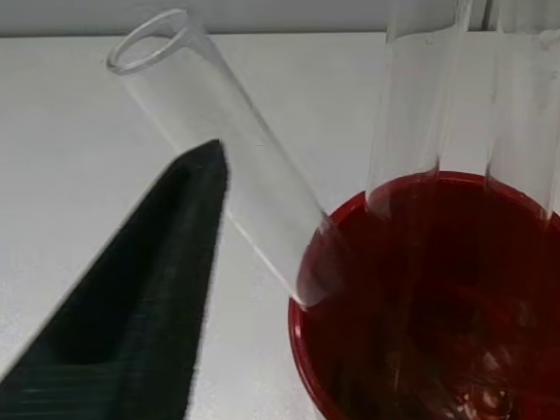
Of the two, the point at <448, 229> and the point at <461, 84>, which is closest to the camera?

point at <448, 229>

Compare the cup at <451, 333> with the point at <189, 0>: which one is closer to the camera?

cup at <451, 333>

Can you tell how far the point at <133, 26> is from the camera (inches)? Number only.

13.5

